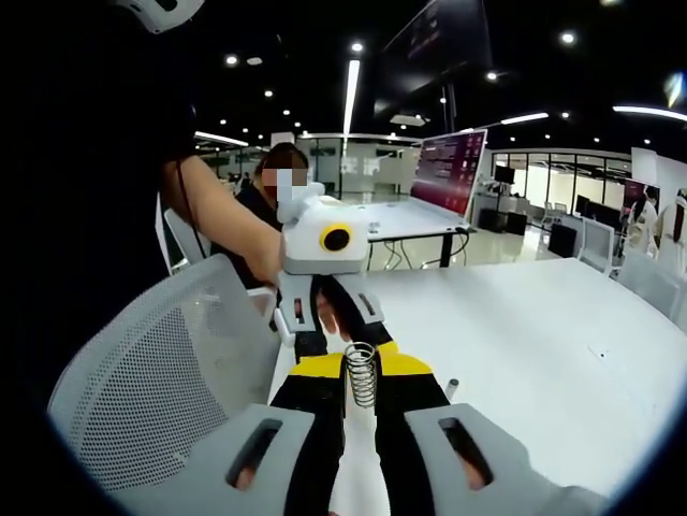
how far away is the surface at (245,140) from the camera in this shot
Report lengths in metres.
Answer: 4.80 meters
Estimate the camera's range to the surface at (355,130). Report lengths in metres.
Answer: 5.14 meters
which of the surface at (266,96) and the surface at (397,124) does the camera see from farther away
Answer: the surface at (397,124)
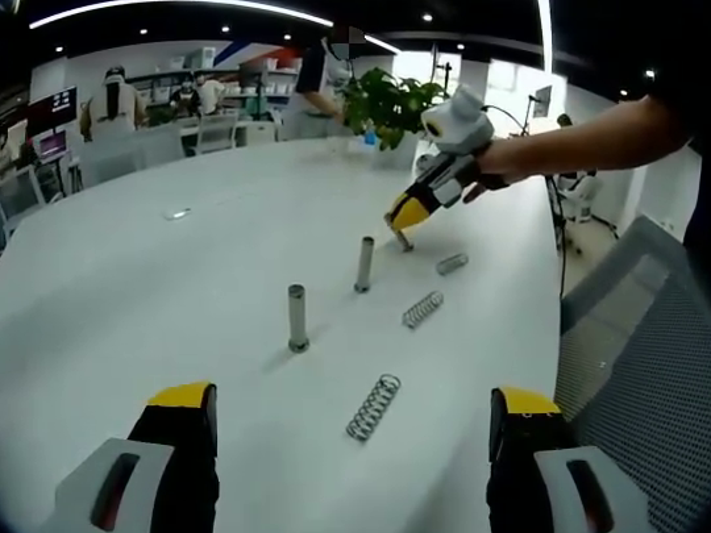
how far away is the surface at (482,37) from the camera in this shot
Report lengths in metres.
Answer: 3.24 meters
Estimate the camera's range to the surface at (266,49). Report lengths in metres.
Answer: 3.99 meters
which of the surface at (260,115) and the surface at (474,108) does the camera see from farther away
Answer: the surface at (260,115)
